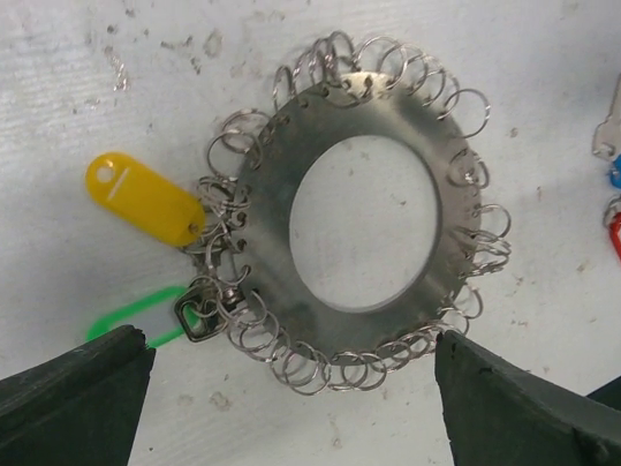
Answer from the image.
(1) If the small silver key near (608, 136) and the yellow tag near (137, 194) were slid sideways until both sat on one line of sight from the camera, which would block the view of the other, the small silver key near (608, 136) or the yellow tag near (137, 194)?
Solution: the yellow tag
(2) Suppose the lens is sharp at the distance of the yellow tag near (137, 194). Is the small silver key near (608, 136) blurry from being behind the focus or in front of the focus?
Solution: behind the focus
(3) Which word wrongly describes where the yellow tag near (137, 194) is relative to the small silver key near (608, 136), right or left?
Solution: right
